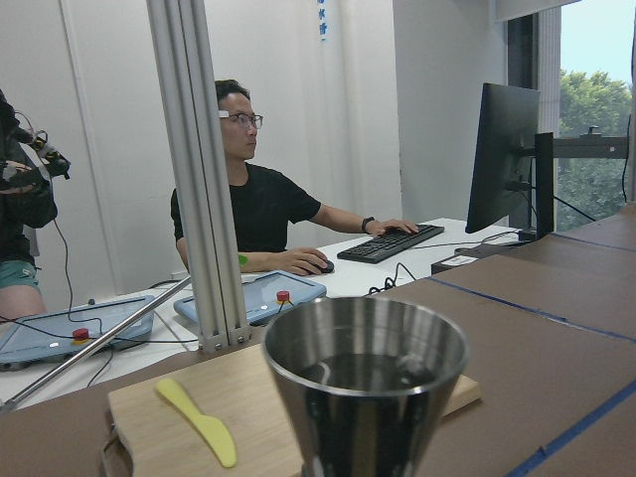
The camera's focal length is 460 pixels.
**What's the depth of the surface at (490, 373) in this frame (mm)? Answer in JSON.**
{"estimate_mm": 527}

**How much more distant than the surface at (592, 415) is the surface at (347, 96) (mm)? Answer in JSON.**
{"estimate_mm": 2192}

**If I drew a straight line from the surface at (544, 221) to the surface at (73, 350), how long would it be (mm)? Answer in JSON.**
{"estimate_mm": 1101}

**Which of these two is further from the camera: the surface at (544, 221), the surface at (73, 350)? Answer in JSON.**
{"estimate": "surface at (544, 221)"}

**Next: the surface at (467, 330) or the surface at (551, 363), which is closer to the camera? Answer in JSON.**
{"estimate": "surface at (551, 363)"}

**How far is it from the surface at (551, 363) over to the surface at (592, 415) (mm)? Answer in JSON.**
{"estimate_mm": 102}

